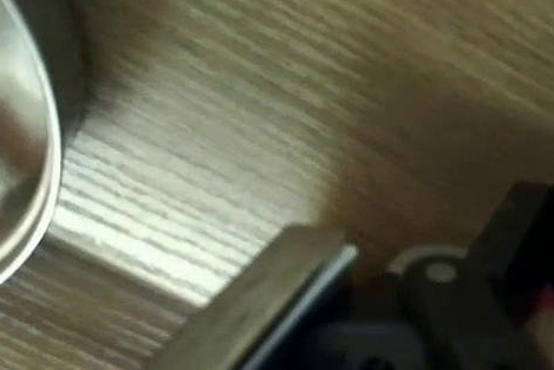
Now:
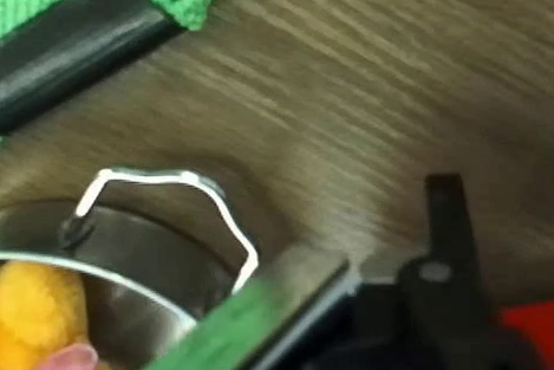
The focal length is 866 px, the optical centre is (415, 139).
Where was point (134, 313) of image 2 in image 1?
out of view
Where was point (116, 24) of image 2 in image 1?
out of view
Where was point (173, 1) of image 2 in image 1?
out of view
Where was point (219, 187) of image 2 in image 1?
out of view
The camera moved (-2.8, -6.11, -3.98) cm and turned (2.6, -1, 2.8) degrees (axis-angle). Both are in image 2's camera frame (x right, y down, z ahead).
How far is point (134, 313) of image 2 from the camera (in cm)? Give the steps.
In image 1: out of view, so can't triangulate
Depth by eye ≈ 21.0 cm
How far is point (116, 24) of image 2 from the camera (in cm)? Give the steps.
In image 1: out of view, so can't triangulate
Depth by eye ≈ 16.9 cm
